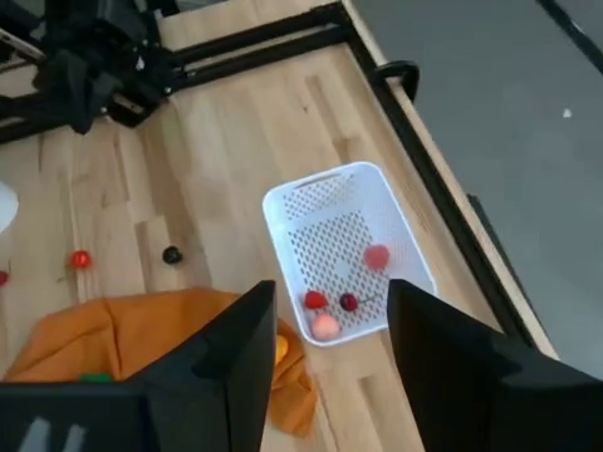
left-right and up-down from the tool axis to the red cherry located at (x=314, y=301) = 0.6 cm to the right and 20.4 cm down
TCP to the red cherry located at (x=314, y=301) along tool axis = 33.7 cm
